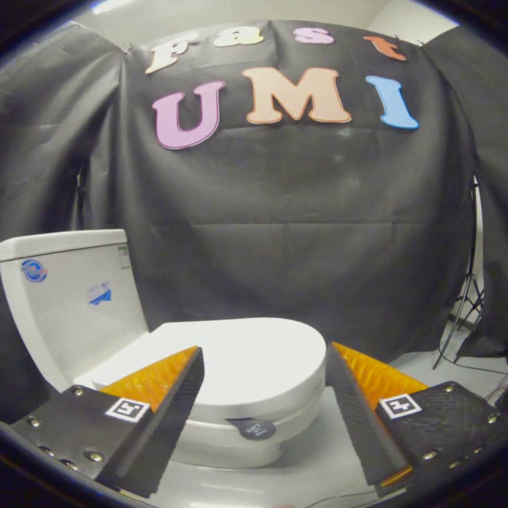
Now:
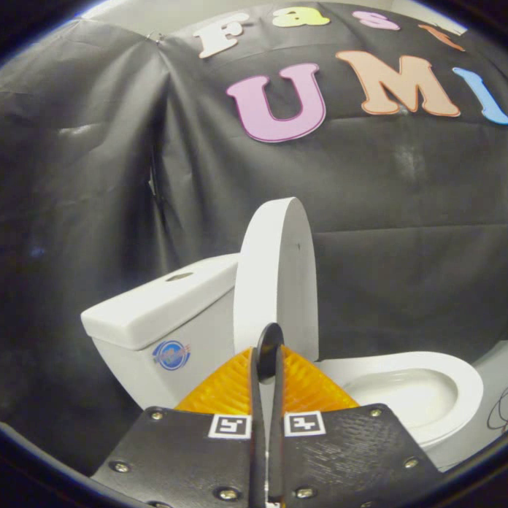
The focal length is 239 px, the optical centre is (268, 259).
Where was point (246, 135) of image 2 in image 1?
[157, 142]
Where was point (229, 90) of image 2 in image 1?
[154, 104]
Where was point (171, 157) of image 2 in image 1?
[97, 156]
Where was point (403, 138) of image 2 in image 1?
[282, 144]
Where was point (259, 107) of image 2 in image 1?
[171, 119]
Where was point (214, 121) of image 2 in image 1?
[138, 129]
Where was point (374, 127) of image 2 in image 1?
[257, 135]
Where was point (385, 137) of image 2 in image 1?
[265, 144]
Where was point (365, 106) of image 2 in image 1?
[250, 116]
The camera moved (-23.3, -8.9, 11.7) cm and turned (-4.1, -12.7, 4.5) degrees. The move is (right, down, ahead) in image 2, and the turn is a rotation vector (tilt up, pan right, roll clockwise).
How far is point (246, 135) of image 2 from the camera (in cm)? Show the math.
In image 1: (157, 142)
Lens distortion: too large to triangulate
Depth by eye ≈ 68.9 cm
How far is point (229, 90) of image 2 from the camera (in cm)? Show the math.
In image 1: (154, 104)
Lens distortion: too large to triangulate
Depth by eye ≈ 64.2 cm
